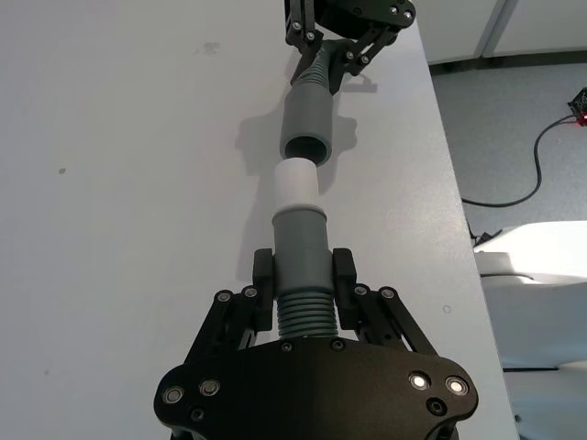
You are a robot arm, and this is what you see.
The spigot at (296,184) is at a depth of 7.0 inches.
The camera sees point (466,148) at a depth of 53.3 inches.
The distance from point (277,375) to the spigot at (296,184) is 3.8 inches.
The photo places point (507,397) at a depth of 8.8 inches.
